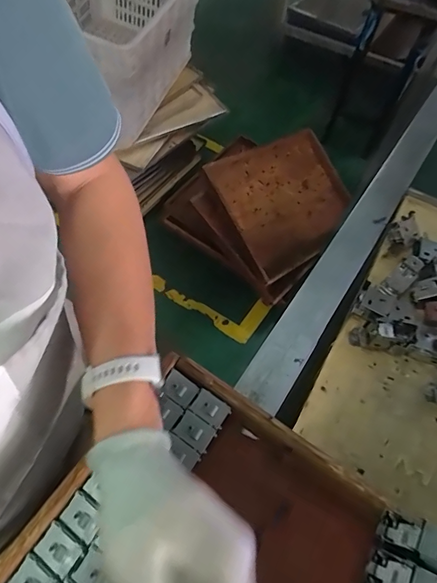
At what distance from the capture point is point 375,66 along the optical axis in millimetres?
1812

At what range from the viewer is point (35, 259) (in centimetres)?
23.5

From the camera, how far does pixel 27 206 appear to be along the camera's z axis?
0.726 feet

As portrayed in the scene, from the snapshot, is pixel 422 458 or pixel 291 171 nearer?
pixel 422 458

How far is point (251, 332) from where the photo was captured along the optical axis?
121.5 centimetres

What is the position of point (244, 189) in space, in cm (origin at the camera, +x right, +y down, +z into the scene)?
(8.0, -31.9, 122.8)

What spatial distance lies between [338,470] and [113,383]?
0.20 m

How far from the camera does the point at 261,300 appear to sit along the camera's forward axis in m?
1.17

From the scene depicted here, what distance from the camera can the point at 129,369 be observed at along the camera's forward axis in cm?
26.8

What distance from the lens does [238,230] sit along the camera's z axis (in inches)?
45.57

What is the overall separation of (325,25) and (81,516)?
2197mm

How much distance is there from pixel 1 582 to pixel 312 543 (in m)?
0.23

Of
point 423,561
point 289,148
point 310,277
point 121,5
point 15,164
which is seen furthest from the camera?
point 289,148

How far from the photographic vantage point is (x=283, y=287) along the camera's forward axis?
118.7 centimetres

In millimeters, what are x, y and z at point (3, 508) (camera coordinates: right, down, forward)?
(-157, 157, 294)

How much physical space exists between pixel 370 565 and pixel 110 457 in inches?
8.14

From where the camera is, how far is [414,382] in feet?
1.45

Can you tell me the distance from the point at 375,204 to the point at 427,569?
0.42m

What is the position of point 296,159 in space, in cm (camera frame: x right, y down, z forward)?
(27.0, -45.9, 136.1)

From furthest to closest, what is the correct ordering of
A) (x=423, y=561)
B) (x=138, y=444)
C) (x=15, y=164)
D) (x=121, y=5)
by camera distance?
(x=121, y=5) > (x=423, y=561) > (x=138, y=444) > (x=15, y=164)

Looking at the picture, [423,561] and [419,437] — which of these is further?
[419,437]

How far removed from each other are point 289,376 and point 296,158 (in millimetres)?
1105
